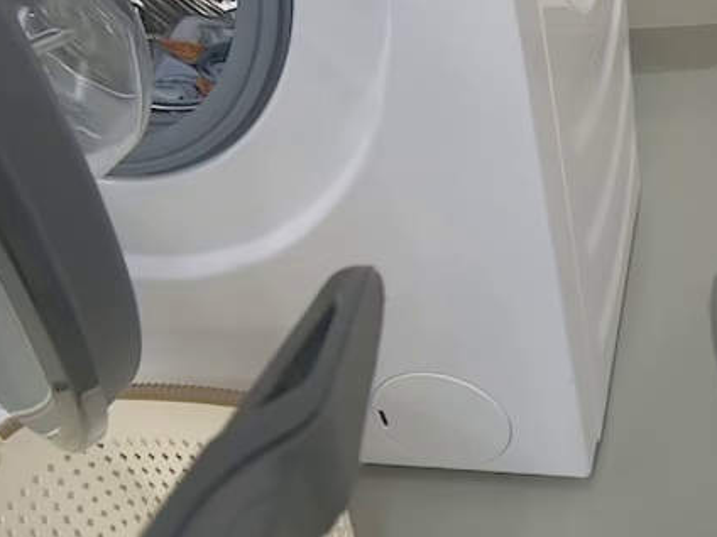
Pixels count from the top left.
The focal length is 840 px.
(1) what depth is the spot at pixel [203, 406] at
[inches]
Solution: Approximately 24.0 inches.
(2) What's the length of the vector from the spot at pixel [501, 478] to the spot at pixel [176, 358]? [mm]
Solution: Straight line: 255 millimetres.
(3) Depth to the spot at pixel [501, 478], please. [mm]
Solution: Estimated at 642 millimetres.
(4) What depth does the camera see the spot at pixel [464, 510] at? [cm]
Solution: Estimated at 63.1 centimetres.
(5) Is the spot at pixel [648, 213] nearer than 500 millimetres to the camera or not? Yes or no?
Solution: No.
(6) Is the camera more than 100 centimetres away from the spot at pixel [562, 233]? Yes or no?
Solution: No.
